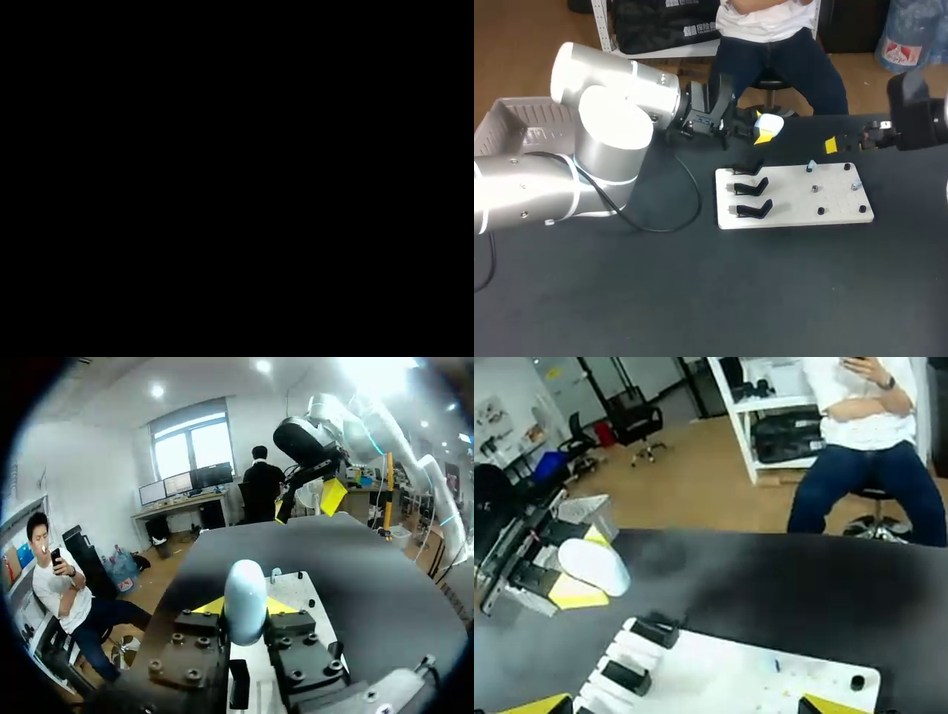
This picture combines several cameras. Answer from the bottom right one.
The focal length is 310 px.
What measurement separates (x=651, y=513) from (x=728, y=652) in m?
2.10

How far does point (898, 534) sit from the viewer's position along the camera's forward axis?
4.496 ft

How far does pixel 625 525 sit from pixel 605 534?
5.978 ft

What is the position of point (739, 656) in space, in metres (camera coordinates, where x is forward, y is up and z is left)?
(0.283, -0.116, -0.029)

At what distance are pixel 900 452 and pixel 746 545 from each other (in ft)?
3.07

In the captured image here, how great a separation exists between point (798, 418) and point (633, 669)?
1.93 m

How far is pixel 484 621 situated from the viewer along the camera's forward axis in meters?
0.52

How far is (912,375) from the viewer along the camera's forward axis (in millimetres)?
900

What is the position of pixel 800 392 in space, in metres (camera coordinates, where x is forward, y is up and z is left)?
(1.616, 0.851, -0.517)

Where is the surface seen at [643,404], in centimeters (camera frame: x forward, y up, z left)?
(313.2, 147.0, 71.0)

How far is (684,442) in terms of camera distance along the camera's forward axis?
136.21 inches

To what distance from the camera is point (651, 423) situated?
314.2 centimetres

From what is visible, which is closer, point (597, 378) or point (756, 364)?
point (756, 364)

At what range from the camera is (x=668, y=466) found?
2.99m

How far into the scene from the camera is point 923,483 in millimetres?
882

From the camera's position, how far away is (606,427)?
14.407ft

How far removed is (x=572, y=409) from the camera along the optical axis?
4.30 m

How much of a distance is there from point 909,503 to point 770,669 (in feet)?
3.14

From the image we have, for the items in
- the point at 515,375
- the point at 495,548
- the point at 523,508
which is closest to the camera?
the point at 495,548

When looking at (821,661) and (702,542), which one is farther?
(702,542)

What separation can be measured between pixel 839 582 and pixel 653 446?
3491 mm

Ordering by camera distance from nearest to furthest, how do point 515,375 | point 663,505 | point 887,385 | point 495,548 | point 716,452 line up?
point 495,548 < point 887,385 < point 663,505 < point 716,452 < point 515,375
